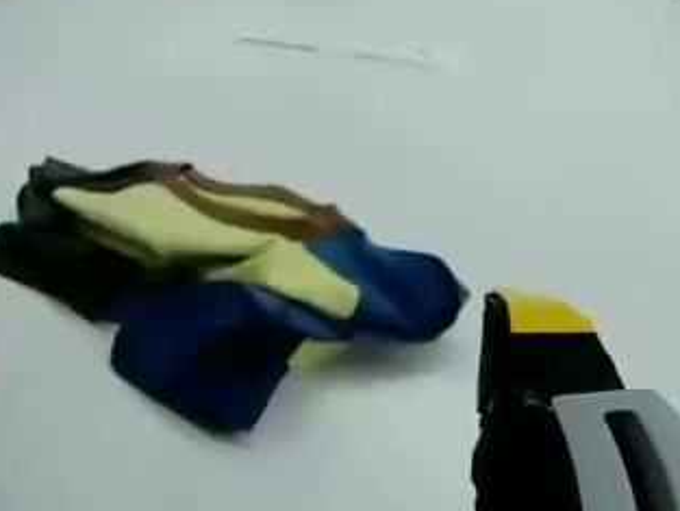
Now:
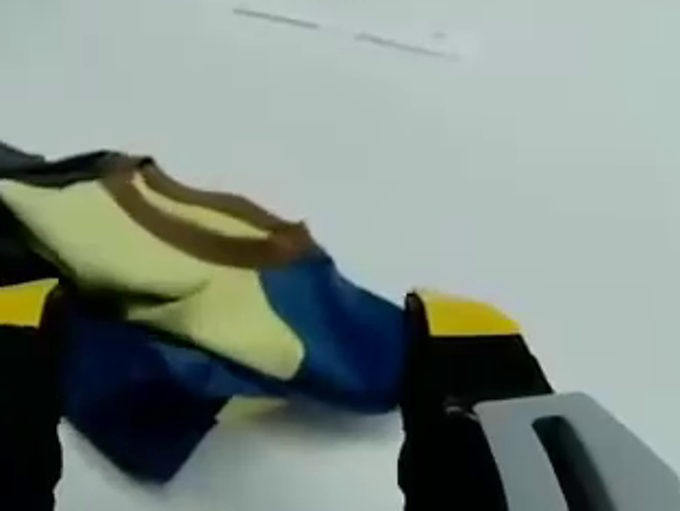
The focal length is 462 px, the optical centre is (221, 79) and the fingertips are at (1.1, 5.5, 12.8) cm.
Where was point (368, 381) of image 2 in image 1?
[414, 316]
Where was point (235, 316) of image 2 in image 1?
[298, 269]
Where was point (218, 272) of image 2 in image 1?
[276, 240]
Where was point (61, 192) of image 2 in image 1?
[118, 194]
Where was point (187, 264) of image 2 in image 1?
[248, 236]
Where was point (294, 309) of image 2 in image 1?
[341, 266]
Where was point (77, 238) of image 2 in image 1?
[149, 225]
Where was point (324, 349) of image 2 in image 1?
[375, 293]
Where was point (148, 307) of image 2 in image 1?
[224, 270]
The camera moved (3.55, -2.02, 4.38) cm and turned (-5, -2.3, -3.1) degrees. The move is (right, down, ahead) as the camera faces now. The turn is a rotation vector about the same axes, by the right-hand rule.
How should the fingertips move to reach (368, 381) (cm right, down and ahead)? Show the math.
Same point in image 1: (414, 316)
Lens distortion: too large to triangulate
Depth by eye ≈ 15.6 cm
Right of the camera ≈ 6.1 cm
Down from the camera ≈ 12.6 cm
From the fingertips = (right, down, depth) - fingertips = (6.1, 12.6, 15.6) - (1.1, 5.5, 12.8) = (5.0, 7.1, 2.8) cm
Between the fingers? no
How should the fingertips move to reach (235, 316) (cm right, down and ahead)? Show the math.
Same point in image 1: (298, 269)
Lens distortion: too large to triangulate
Depth by eye ≈ 17.1 cm
Right of the camera ≈ 0.6 cm
Down from the camera ≈ 9.7 cm
From the fingertips = (right, down, depth) - fingertips = (0.6, 9.7, 17.1) - (1.1, 5.5, 12.8) = (-0.5, 4.2, 4.3) cm
Between the fingers? no
